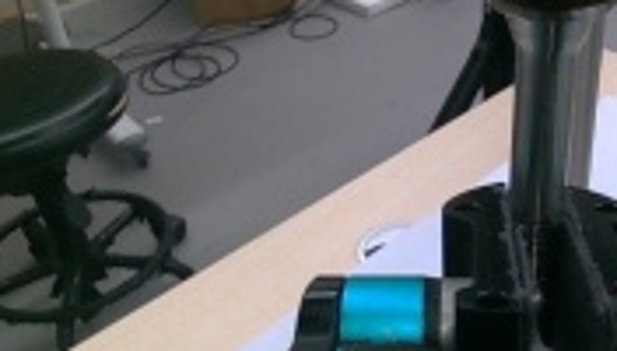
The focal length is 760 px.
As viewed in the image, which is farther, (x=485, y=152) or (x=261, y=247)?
(x=485, y=152)

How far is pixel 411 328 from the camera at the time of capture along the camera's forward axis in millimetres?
81

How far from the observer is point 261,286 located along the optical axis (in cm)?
50.3

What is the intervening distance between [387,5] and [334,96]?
0.530 m

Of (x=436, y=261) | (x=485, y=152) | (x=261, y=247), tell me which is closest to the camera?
(x=436, y=261)

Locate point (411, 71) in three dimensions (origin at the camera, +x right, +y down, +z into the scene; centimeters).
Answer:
(28.1, -27.4, 202.9)

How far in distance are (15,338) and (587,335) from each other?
4.851ft

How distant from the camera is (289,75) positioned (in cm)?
209.4

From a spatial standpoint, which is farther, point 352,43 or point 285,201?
point 352,43

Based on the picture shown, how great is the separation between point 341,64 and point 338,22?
27.3 cm

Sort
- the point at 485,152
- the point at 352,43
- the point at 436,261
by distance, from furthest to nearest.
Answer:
the point at 352,43 > the point at 485,152 > the point at 436,261

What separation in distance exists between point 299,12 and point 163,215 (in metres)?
1.122

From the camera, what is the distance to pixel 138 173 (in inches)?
70.49

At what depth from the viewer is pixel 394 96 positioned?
193.7cm

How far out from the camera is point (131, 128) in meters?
1.825

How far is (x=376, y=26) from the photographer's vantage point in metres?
2.278

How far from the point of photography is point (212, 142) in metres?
1.865

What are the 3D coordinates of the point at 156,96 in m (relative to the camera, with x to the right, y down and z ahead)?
(-0.376, -0.200, 2.082)

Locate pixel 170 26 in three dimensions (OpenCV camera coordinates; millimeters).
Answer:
(-398, -445, 2435)

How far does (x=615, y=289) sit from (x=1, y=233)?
1.494 meters

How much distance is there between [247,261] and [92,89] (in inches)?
28.02

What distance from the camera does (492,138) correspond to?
0.600 meters
